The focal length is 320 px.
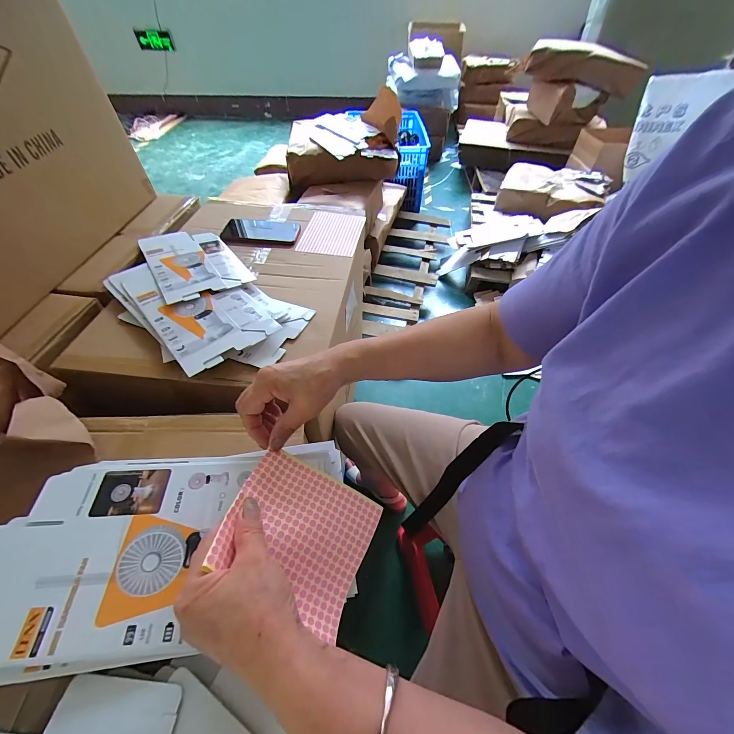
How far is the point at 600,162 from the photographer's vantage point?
1.931m

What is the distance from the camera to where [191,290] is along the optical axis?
536mm

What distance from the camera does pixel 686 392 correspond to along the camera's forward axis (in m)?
0.158

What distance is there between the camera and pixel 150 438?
0.402 meters

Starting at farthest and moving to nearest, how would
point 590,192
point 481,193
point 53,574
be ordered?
point 481,193, point 590,192, point 53,574

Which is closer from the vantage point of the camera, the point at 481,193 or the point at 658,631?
the point at 658,631

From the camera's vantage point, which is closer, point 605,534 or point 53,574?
point 605,534

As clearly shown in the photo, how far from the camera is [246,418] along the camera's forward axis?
309 mm

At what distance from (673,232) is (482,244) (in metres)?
1.592

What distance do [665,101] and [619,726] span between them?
2389 millimetres

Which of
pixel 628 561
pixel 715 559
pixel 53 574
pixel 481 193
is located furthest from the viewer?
pixel 481 193

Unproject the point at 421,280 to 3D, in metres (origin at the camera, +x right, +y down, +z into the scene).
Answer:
(0.270, -0.428, 1.588)

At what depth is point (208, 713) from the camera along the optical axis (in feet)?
0.762

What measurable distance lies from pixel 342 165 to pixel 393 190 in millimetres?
505

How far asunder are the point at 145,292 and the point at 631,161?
234.5 centimetres

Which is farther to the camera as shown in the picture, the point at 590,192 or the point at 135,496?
the point at 590,192

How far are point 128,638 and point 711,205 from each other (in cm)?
46.4

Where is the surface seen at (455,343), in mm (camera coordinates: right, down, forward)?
(97, -26, 350)

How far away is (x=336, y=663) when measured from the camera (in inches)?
8.02

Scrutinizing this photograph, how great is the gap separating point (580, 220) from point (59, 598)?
79.64 inches

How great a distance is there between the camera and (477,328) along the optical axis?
35.1 cm

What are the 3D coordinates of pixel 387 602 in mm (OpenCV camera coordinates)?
(56, 627, 852)

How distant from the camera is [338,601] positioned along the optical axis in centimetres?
27.8
